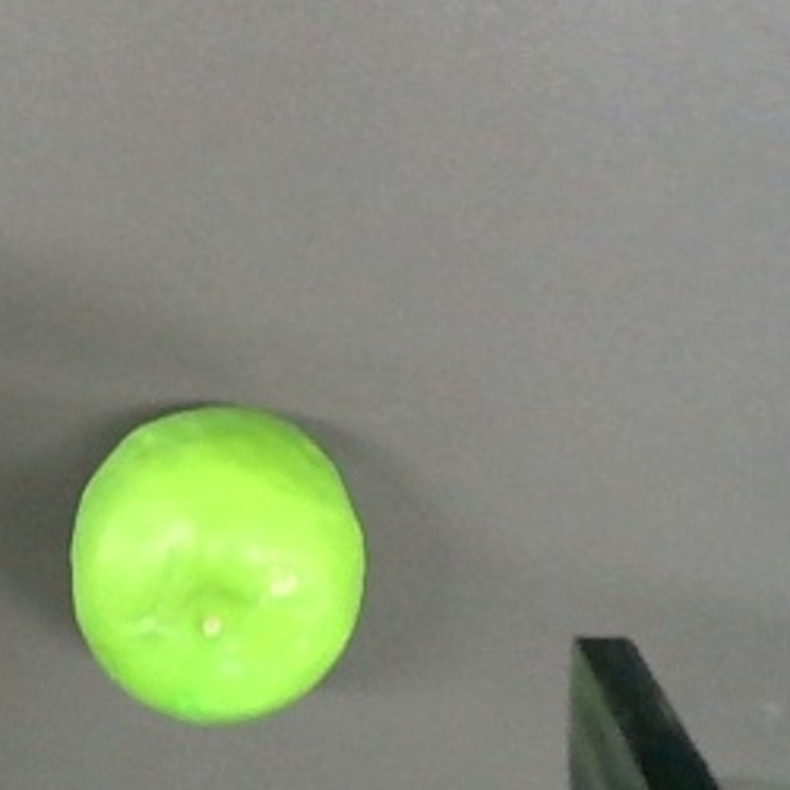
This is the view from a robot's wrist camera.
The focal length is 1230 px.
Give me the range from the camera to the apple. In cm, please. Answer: Approximately 29 cm.
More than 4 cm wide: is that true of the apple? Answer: yes
